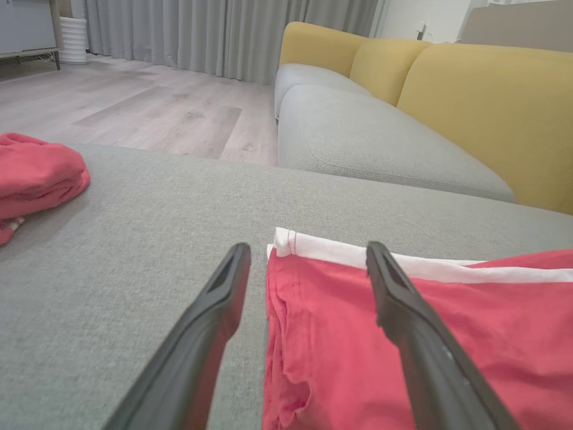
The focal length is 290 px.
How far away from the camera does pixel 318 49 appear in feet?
8.42

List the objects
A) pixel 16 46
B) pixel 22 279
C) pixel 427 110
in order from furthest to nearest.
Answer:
pixel 16 46, pixel 427 110, pixel 22 279

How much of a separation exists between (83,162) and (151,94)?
226.7 cm

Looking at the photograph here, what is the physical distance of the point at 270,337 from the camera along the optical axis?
0.584 ft

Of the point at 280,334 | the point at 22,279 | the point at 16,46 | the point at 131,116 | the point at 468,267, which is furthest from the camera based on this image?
the point at 16,46

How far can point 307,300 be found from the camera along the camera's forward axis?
203 mm

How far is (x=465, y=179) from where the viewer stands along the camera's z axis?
65.8 centimetres

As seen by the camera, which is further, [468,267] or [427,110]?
[427,110]

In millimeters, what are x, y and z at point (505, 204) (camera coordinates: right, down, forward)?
(375, -19, 468)

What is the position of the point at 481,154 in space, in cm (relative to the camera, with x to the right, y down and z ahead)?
(61.8, -19.2, 88.1)

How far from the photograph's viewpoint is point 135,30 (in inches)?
129.82

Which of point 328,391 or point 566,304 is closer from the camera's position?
point 328,391

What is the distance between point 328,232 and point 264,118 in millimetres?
2044

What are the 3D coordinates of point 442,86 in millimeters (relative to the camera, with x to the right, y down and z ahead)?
(644, -530, 1168)

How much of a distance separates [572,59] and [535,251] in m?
0.70

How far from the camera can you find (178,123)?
1.74 m

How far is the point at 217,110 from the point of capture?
213.1 centimetres

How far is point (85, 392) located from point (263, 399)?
9.2 cm

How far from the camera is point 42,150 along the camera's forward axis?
25.2cm

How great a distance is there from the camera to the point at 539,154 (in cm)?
68.3

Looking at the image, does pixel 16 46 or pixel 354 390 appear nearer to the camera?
pixel 354 390

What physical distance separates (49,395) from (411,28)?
2828mm

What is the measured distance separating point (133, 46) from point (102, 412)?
4.11 meters
